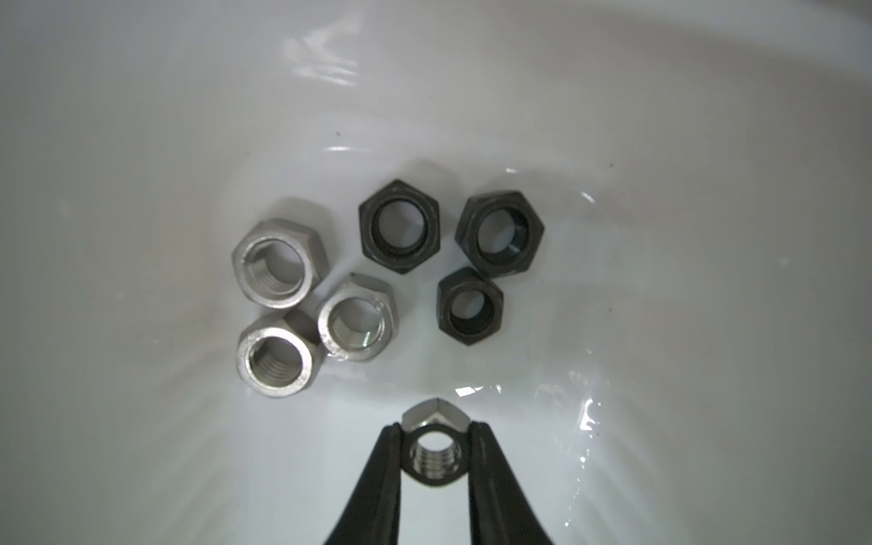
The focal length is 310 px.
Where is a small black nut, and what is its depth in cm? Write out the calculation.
Position in the image: (470, 330)
Edges: (437, 306), (503, 306)
Apparent size = 503 − 437 = 66 px
Real size ≈ 2.2 cm
Depth = focal length × real size ÷ apparent size = 310 × 2.2 ÷ 66 = 10.3 cm
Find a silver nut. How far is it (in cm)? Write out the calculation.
Position in the image: (268, 290)
Edges: (245, 295), (312, 229)
Apparent size = √((312 − 245)² + (295 − 229)²) = 94 px
Real size ≈ 2.7 cm
Depth = focal length × real size ÷ apparent size = 310 × 2.7 ÷ 94 = 8.9 cm
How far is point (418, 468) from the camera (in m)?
0.089
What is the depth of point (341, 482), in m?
0.123
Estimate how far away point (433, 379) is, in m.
0.116
